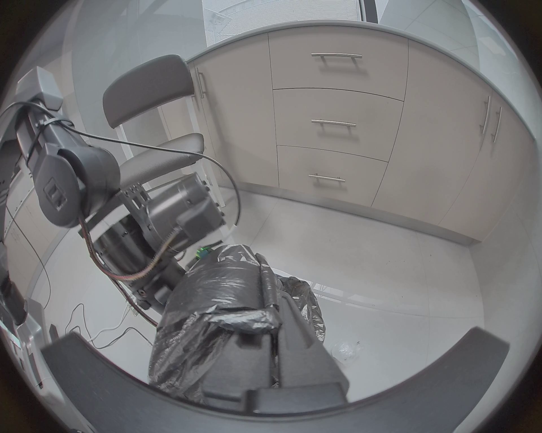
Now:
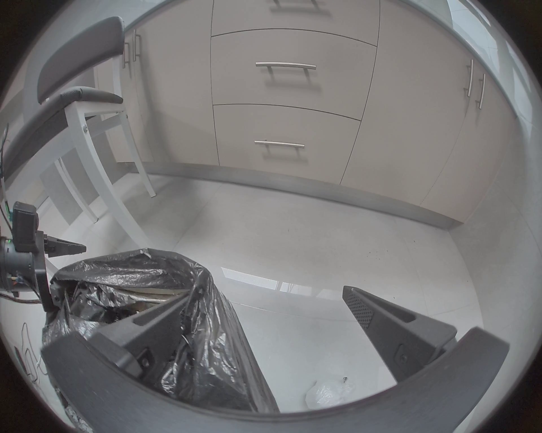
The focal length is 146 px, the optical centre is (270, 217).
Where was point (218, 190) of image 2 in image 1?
[276, 205]
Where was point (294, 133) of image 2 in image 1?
[338, 170]
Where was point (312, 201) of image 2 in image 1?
[349, 217]
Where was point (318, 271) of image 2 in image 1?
[348, 271]
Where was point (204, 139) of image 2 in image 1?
[268, 168]
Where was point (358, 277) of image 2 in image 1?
[377, 279]
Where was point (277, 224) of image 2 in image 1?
[322, 235]
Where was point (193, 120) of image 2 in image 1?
[260, 153]
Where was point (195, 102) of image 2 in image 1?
[261, 140]
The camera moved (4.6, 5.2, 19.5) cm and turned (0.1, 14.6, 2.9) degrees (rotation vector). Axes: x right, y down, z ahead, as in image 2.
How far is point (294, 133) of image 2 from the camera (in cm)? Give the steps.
In image 1: (338, 170)
Lens distortion: too large to triangulate
Depth ≈ 40.0 cm
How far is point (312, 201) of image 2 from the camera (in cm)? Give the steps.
In image 1: (349, 217)
Lens distortion: too large to triangulate
Depth ≈ 58.8 cm
